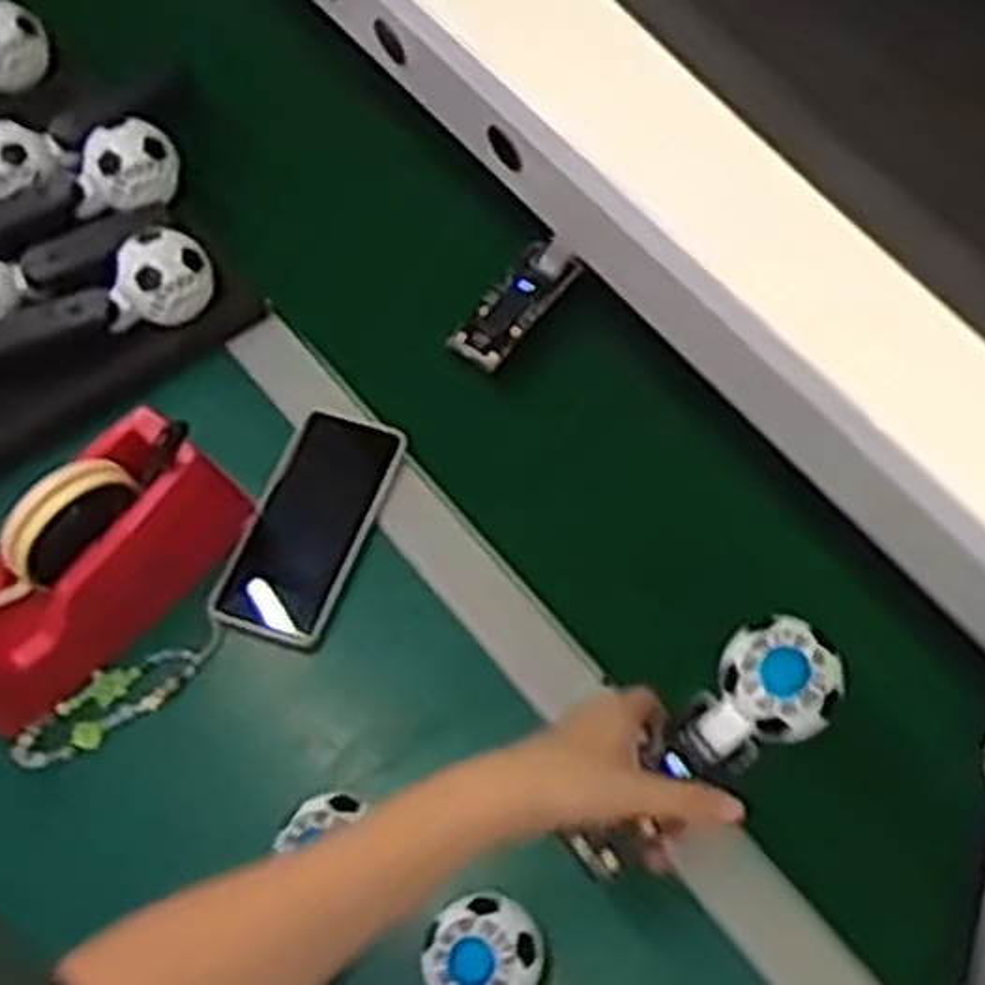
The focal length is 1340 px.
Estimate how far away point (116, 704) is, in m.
0.83
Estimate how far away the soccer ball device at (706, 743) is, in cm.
70.4
